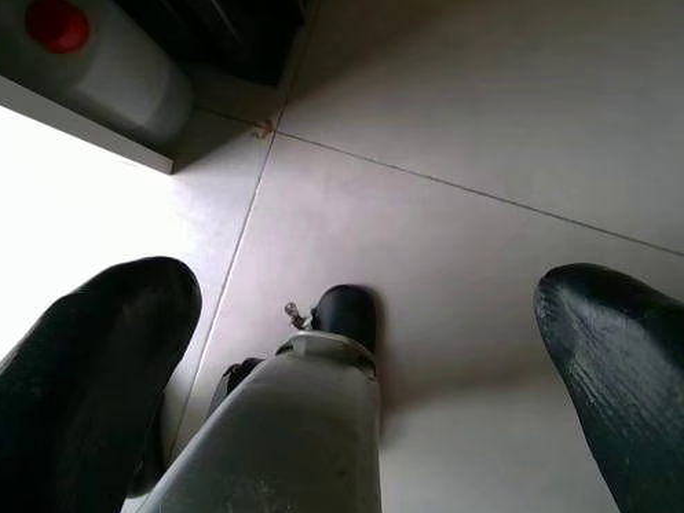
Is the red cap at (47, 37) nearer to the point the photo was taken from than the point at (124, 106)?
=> yes
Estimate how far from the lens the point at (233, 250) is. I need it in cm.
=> 64.5
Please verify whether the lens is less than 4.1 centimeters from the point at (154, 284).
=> no
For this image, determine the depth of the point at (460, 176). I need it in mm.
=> 626
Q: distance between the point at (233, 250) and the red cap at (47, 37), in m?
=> 0.303
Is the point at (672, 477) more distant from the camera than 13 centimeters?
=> no
